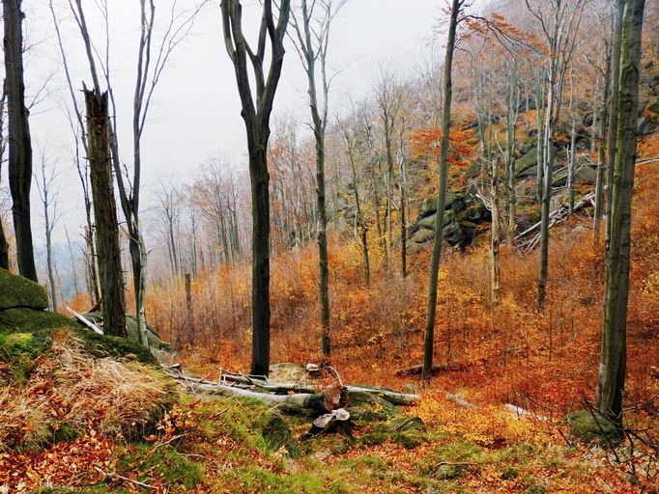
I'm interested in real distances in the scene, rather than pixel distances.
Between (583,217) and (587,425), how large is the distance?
54.6 feet

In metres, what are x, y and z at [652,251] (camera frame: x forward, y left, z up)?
(12.33, -11.24, -0.15)

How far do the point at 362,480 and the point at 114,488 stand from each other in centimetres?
276

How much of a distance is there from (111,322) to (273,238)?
1093 inches

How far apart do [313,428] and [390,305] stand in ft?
31.1

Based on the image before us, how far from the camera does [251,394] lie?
551 cm

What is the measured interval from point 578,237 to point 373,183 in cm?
1294

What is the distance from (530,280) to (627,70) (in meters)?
11.5

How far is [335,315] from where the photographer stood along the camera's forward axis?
52.8 feet

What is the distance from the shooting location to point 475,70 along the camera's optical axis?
1031 inches

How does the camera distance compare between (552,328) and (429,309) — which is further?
(552,328)

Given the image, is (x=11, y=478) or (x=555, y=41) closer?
(x=11, y=478)

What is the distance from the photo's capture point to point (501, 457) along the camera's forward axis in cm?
460

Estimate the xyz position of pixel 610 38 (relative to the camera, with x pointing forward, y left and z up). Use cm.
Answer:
(1516, -1201, 895)

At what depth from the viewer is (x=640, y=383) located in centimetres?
715

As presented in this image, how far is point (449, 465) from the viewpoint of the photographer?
4484 mm

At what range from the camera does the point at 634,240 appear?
1327 centimetres

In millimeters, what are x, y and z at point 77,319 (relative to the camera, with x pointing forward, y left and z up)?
(9836, 6984, -2024)

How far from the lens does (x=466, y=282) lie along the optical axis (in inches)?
625

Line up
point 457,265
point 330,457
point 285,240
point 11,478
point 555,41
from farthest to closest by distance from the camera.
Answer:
point 285,240 > point 457,265 > point 555,41 > point 330,457 > point 11,478

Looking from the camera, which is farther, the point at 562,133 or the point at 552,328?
the point at 562,133

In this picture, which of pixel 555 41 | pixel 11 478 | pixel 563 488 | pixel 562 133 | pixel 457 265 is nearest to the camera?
pixel 11 478

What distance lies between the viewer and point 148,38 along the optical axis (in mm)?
10953
